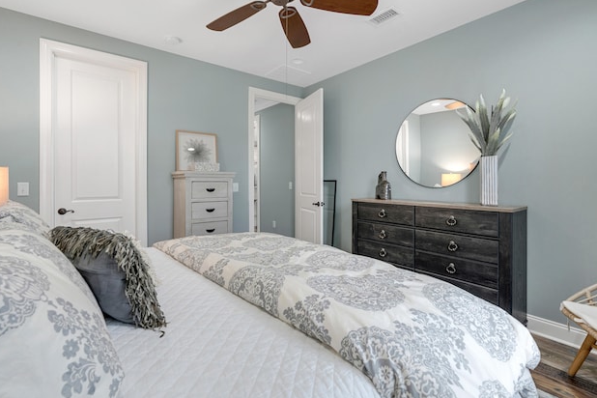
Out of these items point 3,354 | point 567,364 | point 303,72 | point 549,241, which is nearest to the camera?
point 3,354

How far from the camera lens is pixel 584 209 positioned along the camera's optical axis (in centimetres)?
209

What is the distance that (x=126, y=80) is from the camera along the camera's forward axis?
9.88 feet

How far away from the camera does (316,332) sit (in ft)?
2.84

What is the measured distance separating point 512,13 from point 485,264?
6.53ft

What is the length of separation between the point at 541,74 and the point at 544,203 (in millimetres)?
961

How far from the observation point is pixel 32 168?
2.52 metres

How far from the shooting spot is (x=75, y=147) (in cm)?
276

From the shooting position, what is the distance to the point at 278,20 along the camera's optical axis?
8.44 ft

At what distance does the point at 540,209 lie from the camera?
2.28 m

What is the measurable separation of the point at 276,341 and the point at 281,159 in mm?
4428

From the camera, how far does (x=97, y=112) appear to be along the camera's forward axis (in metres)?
2.87

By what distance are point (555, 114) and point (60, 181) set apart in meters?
4.07

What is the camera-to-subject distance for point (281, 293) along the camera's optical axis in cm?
103

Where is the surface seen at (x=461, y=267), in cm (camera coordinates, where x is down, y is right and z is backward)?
(51, 123, -229)

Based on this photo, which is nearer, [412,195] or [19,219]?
[19,219]

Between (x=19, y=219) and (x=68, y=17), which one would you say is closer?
(x=19, y=219)

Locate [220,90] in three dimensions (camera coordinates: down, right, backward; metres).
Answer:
(-1.29, -0.92, -3.55)

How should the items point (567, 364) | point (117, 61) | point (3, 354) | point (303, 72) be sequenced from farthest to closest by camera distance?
point (303, 72) > point (117, 61) > point (567, 364) > point (3, 354)

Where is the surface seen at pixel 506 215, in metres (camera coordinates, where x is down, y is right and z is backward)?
(0.11, 1.42, -2.07)

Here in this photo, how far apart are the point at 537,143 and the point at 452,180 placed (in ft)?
2.20

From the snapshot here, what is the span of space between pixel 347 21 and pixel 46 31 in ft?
8.47

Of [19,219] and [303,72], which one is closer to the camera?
[19,219]
